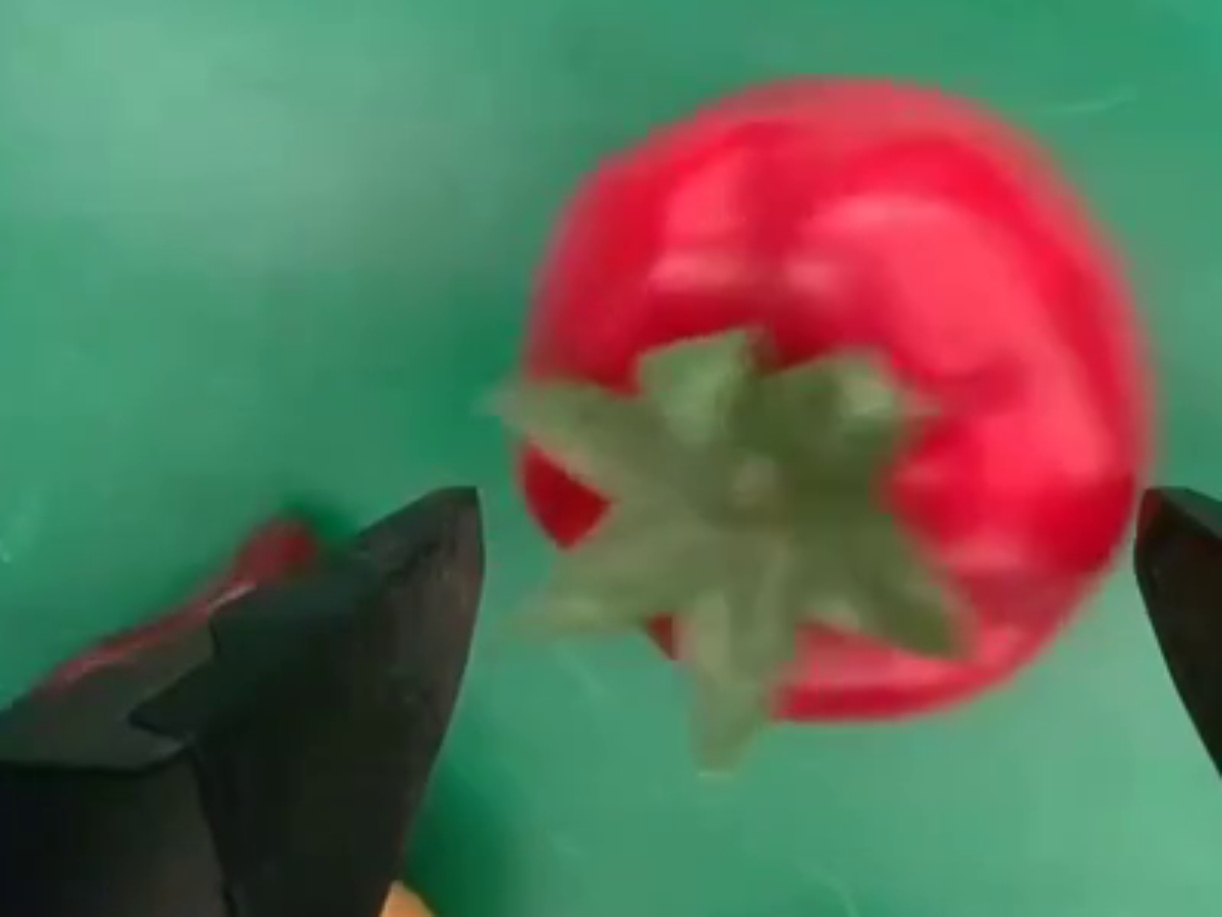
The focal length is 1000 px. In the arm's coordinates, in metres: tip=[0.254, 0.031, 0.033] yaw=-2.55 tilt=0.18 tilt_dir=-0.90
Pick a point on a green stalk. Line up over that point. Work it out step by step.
Green stalk: at (835, 411)
Where the gripper would land: (837, 548)
Offset right in the picture ≈ -0.002 m
Offset up in the picture ≈ 0.019 m
Picture right, in the arm's axes = (cos(yaw), sin(yaw)) = (cos(-2.55), sin(-2.55)) = (-0.830, -0.558)
Picture up, in the arm's axes = (-sin(yaw), cos(yaw)) = (0.558, -0.830)
Move = offset right × picture right + offset up × picture up = -0.002 × (-0.830, -0.558) + 0.019 × (0.558, -0.830) = (0.012, -0.015) m
New position = tip + move = (0.254, 0.031) + (0.012, -0.015) = (0.266, 0.016) m
Length of the move = √(0.012² + (-0.015)²) = 0.019 m
Lined up before moving (within 0.02 m)? 0.019 < 0.02, so yes
